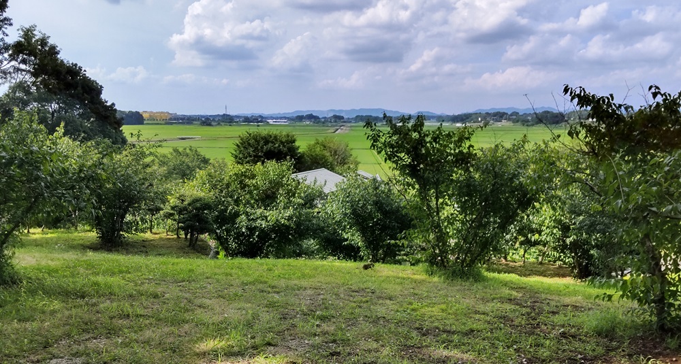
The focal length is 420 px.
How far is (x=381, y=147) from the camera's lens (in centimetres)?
642

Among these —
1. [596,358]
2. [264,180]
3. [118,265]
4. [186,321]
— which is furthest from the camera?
[264,180]

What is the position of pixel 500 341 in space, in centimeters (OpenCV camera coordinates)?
(130, 130, 342)

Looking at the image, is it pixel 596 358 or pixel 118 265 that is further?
pixel 118 265

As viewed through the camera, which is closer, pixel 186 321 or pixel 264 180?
pixel 186 321

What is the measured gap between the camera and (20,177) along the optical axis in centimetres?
397

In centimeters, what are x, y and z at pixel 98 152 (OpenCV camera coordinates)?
(-397, -48, 688)

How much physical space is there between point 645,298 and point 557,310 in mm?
1261

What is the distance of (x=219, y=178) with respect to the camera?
1340 cm

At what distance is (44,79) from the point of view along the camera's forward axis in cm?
2370

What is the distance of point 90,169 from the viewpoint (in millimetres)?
4625

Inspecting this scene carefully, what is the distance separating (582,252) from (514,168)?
7.03 metres

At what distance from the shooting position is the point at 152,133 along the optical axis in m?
38.8

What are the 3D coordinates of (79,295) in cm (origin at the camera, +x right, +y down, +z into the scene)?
(-267, 116, 428)

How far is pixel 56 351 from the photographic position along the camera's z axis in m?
2.96

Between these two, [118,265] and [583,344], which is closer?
[583,344]

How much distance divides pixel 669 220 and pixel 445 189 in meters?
3.68

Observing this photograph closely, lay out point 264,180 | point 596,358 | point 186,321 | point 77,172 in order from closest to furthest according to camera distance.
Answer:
point 596,358 < point 186,321 < point 77,172 < point 264,180

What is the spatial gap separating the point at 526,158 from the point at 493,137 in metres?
0.73

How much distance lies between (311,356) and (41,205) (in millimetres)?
3268

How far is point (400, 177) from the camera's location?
6.65 m

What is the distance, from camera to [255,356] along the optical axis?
3.00 m

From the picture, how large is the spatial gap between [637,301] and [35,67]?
28.6m
